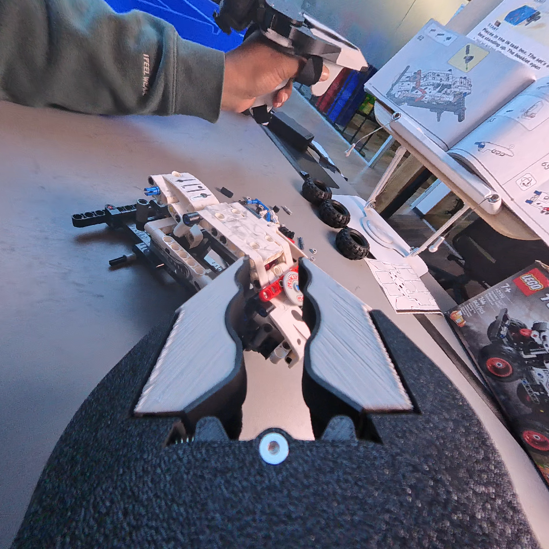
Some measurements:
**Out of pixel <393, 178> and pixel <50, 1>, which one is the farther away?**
Pixel <393, 178>.

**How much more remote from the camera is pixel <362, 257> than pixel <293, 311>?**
9.0 in.

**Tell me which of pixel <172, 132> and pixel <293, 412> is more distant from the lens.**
Pixel <172, 132>.

